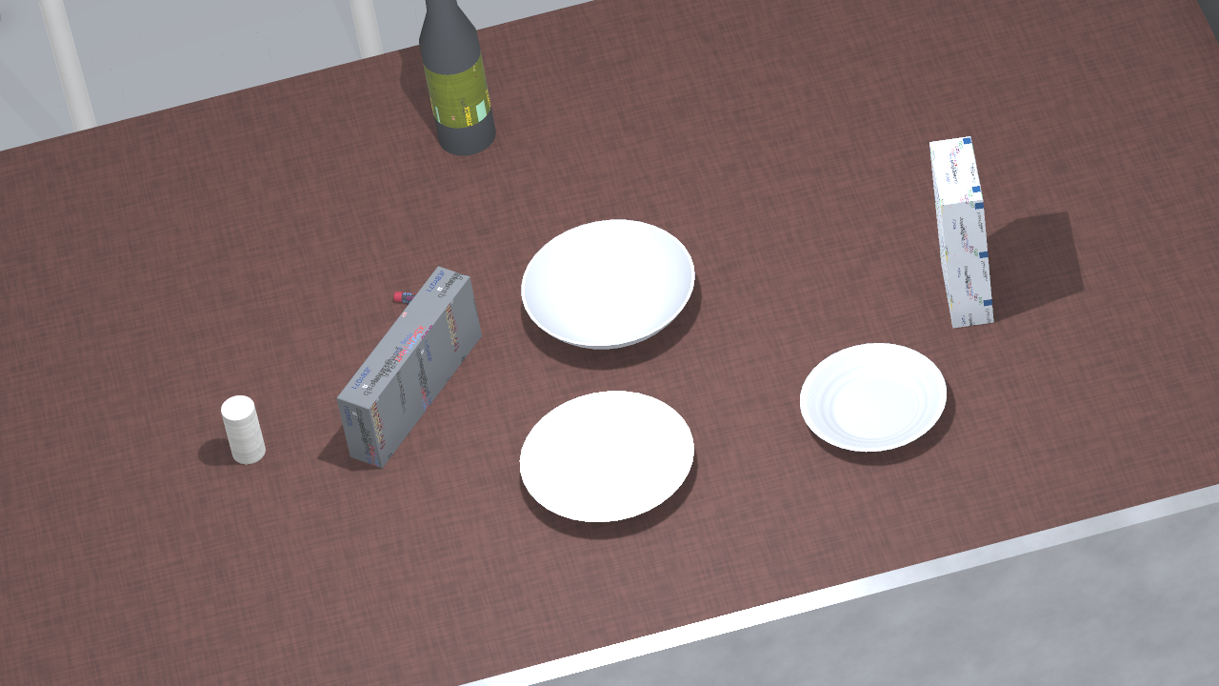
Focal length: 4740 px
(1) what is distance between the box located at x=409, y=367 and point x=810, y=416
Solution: 39 centimetres
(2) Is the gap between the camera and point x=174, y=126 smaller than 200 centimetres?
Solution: no
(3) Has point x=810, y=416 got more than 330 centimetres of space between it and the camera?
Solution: yes
